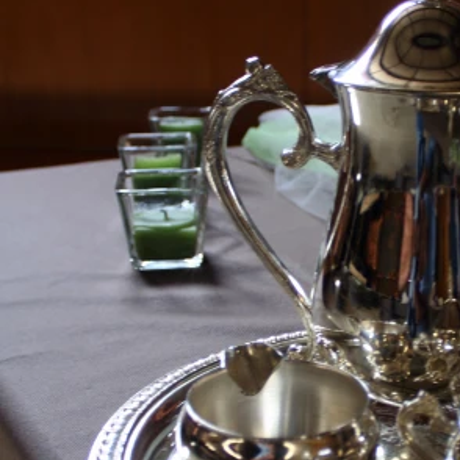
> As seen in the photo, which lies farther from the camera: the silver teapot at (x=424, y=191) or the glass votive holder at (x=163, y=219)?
The glass votive holder
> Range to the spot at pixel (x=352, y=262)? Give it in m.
Around 0.788 m
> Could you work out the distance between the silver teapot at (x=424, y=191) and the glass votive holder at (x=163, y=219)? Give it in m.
Around 0.354 m
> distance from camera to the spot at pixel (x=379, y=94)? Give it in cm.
Around 75.1 cm
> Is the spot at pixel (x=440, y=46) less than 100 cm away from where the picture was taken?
Yep
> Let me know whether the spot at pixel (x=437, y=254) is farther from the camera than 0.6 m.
Yep
